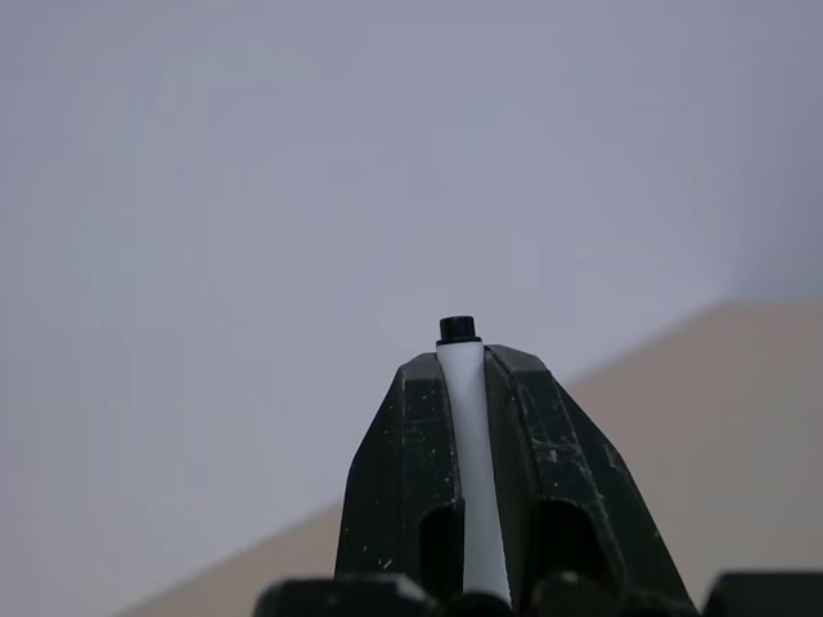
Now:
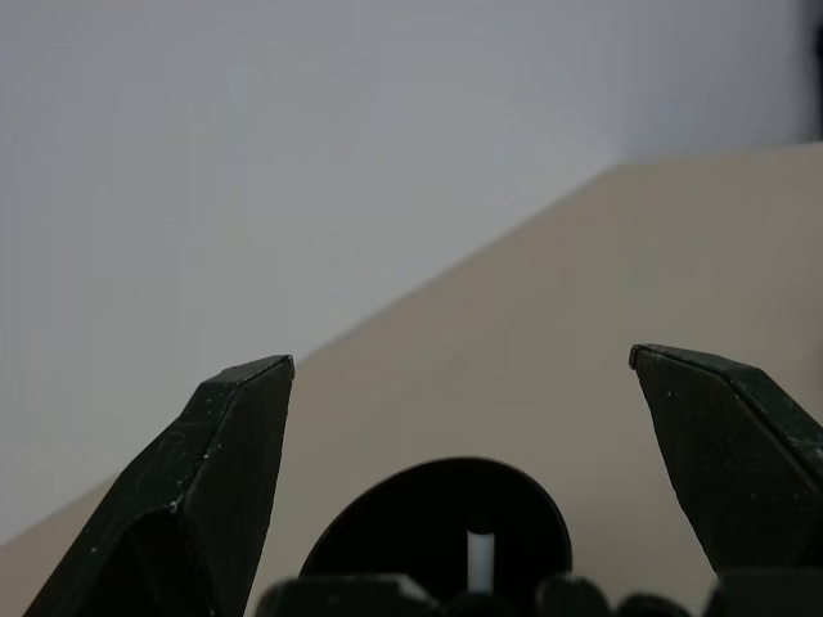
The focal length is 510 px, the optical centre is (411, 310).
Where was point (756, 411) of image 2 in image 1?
on the gripper
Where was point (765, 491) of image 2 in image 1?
on the gripper
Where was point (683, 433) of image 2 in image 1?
on the gripper
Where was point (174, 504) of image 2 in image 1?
on the gripper
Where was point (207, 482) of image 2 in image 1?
on the gripper
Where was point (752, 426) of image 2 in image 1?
on the gripper
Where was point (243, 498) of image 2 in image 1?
on the gripper
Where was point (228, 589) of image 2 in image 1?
on the gripper
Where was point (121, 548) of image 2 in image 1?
on the gripper
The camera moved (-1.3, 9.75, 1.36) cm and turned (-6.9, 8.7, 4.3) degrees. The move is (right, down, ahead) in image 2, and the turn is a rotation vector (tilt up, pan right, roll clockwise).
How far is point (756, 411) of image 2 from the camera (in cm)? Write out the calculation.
Same point in image 1: it moves with the camera, so can't triangulate
Depth ≈ 6.9 cm
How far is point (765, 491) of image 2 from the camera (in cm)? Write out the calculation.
Same point in image 1: it moves with the camera, so can't triangulate
Depth ≈ 6.6 cm
